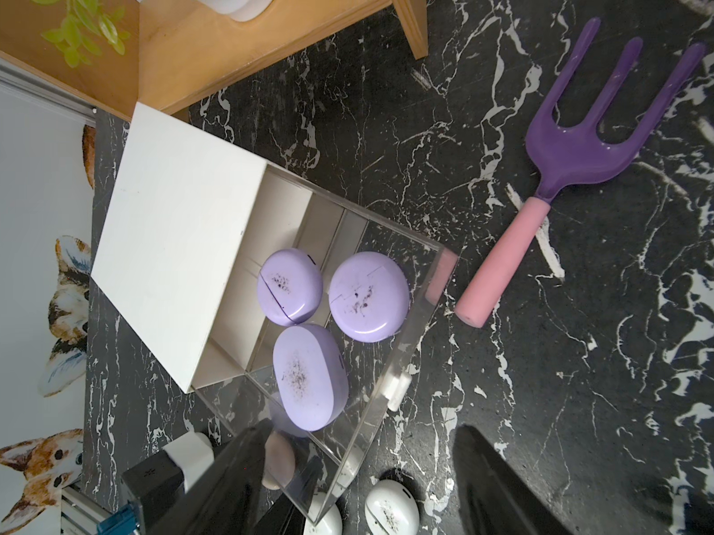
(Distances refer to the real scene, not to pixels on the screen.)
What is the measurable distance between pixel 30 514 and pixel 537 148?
3.194 ft

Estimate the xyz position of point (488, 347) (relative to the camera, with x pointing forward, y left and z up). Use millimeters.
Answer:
(249, -110, -63)

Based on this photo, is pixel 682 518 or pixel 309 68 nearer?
pixel 682 518

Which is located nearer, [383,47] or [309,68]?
[383,47]

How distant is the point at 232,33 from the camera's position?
30.8 cm

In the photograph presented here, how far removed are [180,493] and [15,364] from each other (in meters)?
0.614

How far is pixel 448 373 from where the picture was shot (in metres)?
0.263

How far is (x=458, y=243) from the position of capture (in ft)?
0.871

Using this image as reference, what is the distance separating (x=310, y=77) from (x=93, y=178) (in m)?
0.606

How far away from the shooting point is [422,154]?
28.5cm

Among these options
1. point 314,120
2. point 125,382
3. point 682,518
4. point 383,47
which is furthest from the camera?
point 125,382

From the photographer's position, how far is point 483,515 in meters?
0.076

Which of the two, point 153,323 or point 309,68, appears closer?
point 153,323

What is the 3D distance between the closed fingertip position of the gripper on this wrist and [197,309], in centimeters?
15.9

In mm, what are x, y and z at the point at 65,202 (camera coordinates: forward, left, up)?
(619, 596, 124)

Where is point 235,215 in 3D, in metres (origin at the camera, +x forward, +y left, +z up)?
(0.192, 0.077, 0.031)

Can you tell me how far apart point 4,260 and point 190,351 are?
0.626 metres

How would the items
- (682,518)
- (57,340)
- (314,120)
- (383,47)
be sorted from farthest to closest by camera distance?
(57,340)
(314,120)
(383,47)
(682,518)

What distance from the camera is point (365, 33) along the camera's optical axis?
321 mm

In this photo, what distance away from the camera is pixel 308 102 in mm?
353

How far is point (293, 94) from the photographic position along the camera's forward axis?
0.364 meters

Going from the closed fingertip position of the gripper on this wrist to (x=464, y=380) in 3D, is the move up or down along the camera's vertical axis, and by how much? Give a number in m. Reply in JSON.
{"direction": "down", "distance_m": 0.039}

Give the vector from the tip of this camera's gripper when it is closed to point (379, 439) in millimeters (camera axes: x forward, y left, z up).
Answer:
(193, -20, -104)

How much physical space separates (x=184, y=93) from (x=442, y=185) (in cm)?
30.6

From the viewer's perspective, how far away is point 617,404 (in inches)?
8.19

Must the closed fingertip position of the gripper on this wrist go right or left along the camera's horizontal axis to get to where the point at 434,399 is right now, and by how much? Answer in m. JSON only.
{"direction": "right", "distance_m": 0.069}

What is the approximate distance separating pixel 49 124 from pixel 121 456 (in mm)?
613
